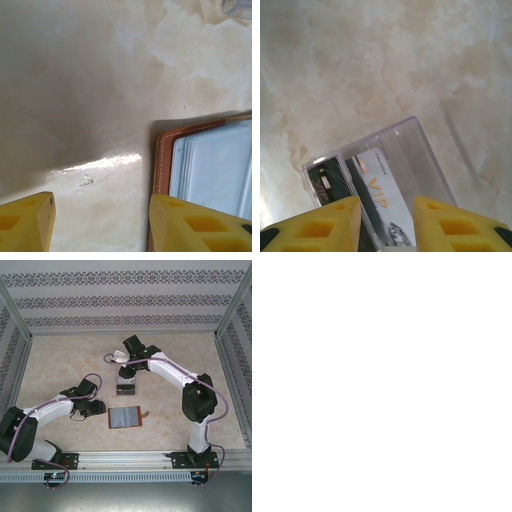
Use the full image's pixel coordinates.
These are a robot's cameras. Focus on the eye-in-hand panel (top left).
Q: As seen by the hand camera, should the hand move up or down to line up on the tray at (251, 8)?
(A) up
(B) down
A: (A)
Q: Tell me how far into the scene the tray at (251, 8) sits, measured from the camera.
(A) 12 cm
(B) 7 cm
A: (A)
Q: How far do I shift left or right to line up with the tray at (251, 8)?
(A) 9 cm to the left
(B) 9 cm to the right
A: (B)
